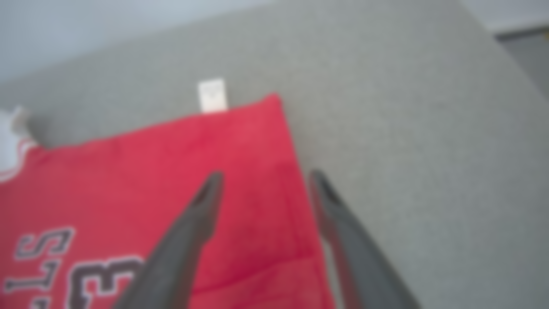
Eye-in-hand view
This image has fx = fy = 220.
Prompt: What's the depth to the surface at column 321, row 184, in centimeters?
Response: 9.7

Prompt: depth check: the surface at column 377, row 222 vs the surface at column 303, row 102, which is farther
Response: surface at column 303, row 102

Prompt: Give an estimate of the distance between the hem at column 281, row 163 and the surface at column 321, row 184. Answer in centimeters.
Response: 10.0

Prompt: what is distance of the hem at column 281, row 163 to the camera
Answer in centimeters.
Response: 19.6

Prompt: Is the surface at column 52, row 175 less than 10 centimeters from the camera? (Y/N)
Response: N

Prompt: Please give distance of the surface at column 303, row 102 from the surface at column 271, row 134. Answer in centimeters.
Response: 5.2

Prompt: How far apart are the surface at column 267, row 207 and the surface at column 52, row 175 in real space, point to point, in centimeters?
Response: 23.5

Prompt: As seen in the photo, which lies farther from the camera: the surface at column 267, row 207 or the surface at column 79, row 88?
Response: surface at column 79, row 88

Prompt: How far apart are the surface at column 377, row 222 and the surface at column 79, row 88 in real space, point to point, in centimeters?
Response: 39.3

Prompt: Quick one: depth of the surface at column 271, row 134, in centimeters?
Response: 21.0

